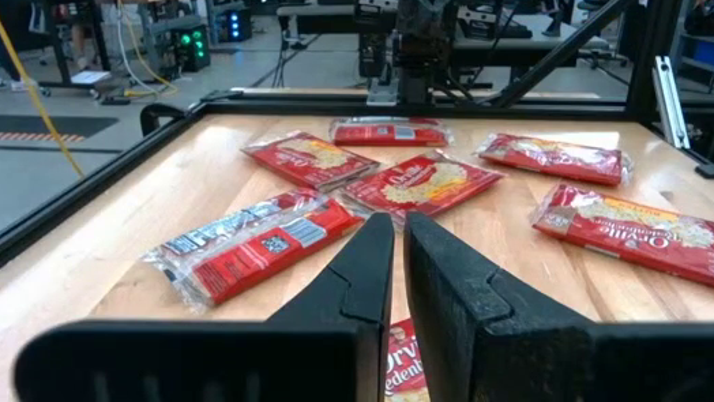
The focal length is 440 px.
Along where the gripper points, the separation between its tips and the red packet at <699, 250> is 8.9 in.
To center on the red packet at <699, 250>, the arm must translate right.
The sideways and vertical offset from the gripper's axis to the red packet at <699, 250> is 10.9 in to the right and 5.5 in down.
